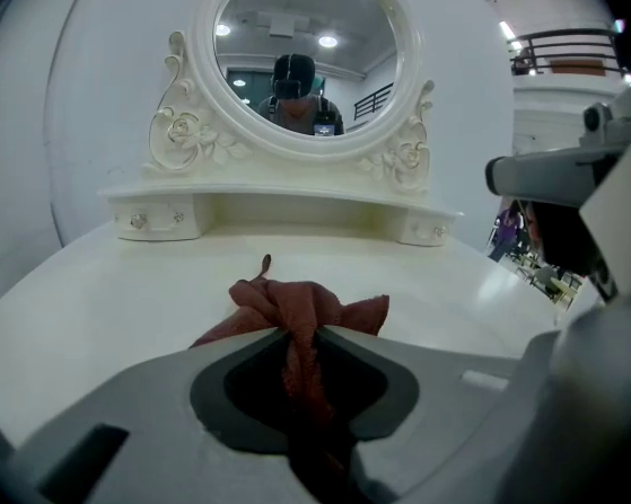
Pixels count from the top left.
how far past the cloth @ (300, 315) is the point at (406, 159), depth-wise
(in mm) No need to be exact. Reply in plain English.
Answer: Along the optical axis, the point at (406, 159) lies beyond the cloth @ (300, 315) by 254 mm.
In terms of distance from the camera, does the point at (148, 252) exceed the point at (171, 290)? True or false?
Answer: True
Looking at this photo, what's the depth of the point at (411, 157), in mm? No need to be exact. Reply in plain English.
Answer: From the viewpoint of this photo, the point at (411, 157) is 361 mm away.
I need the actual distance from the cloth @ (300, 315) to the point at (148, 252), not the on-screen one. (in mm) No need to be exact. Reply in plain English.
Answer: The point at (148, 252) lies at a distance from the cloth @ (300, 315) of about 251 mm.
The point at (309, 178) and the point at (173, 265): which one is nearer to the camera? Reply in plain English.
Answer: Of the point at (309, 178) and the point at (173, 265), the lower depth value goes to the point at (173, 265).
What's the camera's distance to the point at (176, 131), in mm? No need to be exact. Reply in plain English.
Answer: Seen from the camera, the point at (176, 131) lies at a depth of 213 mm.
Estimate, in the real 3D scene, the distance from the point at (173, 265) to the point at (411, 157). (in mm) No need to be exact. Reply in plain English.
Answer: Taking depth into account, the point at (173, 265) and the point at (411, 157) are 524 mm apart.
